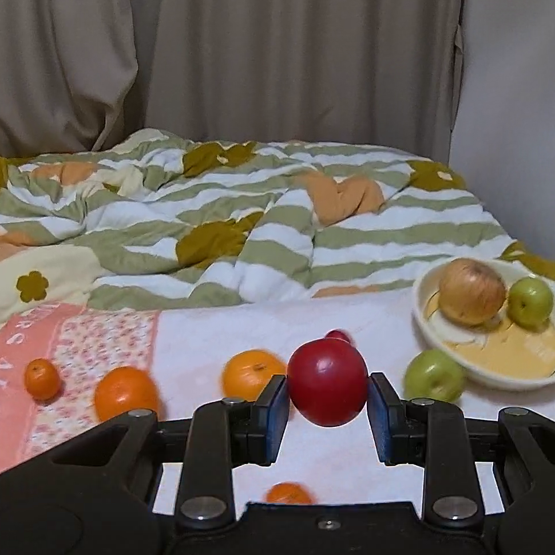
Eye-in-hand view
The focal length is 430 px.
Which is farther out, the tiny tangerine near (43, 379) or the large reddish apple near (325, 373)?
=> The tiny tangerine
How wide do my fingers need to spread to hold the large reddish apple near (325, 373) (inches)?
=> 1.1 in
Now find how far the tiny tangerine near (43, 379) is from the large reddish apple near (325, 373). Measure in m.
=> 0.306 m
